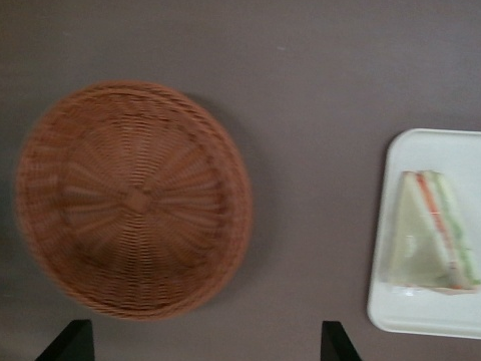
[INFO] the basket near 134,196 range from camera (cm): 50
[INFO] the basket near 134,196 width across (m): 0.29
